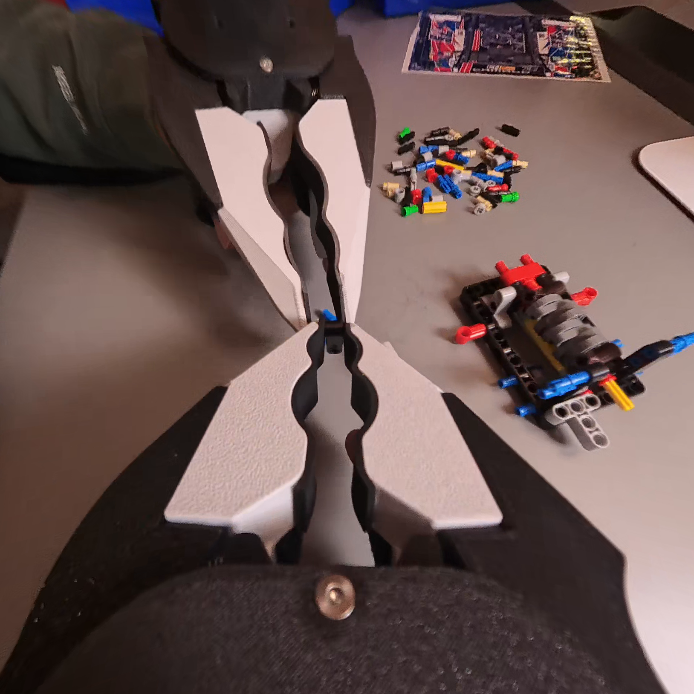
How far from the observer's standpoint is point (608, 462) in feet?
0.534

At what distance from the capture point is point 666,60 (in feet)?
1.210

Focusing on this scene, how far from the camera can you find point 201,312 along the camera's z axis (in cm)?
21.2

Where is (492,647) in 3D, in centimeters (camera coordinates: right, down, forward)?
(1.9, 3.9, 4.4)

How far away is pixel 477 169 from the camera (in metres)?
0.274

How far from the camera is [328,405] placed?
0.179 m

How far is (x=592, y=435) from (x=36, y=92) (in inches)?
14.98

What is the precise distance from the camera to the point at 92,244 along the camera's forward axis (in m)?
0.245

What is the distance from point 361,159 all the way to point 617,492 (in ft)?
0.619

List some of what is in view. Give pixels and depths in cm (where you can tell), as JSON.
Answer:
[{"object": "blue pin", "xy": [327, 313]}, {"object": "model", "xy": [557, 345], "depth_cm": 16.9}]

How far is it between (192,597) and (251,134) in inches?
6.24

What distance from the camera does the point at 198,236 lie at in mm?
248

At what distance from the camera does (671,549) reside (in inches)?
5.69

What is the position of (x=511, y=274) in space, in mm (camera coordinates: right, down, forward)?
(88, -39, 189)

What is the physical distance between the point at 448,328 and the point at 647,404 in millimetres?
104

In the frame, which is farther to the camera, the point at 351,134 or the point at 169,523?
the point at 351,134

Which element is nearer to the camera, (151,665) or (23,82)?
(151,665)
